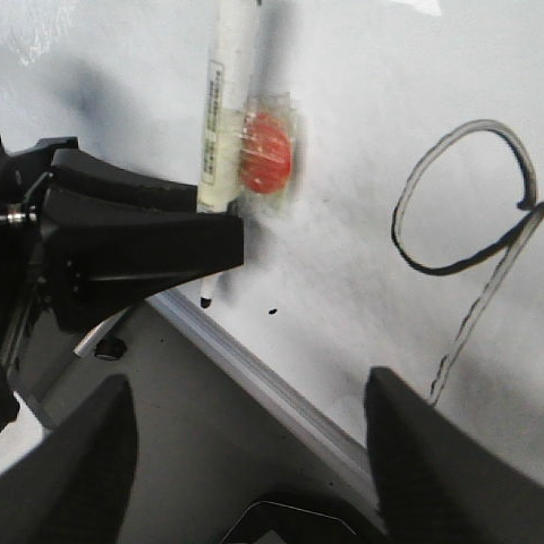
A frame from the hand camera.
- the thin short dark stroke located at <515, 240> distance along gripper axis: 5.6 cm
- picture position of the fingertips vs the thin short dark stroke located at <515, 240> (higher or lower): lower
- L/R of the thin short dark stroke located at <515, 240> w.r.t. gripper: right
